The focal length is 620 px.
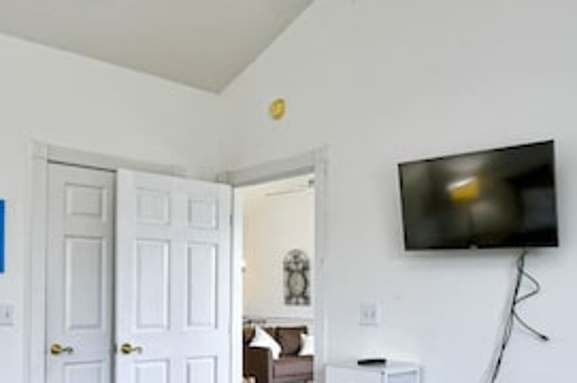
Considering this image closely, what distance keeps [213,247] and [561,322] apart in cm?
218

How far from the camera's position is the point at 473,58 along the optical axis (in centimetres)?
310

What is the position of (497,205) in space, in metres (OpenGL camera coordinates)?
(0.90, -0.07, -2.79)

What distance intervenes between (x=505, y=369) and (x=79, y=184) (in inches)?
99.5

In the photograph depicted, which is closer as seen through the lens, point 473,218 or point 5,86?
point 473,218

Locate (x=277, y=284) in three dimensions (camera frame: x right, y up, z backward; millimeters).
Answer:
(-160, -1312, -8575)

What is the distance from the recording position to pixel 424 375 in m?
3.05

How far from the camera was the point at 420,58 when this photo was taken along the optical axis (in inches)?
130

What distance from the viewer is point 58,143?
3.57 metres

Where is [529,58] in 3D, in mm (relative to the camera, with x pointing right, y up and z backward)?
(1057, 571, -2910)

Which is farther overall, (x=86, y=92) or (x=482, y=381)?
(x=86, y=92)

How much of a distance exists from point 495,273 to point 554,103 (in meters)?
0.78

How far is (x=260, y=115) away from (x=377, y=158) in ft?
3.40

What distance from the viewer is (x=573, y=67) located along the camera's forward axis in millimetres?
2772

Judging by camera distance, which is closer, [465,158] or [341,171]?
[465,158]

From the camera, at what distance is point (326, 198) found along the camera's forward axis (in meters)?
3.63

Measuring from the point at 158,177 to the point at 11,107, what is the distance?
90 cm

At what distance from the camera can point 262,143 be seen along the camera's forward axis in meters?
4.11

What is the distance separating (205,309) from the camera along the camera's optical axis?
156 inches

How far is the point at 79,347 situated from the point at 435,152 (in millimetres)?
2283

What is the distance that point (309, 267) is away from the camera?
822 cm

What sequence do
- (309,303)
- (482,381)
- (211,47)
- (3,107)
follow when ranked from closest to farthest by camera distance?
(482,381), (3,107), (211,47), (309,303)

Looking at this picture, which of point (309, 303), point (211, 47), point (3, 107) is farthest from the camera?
point (309, 303)
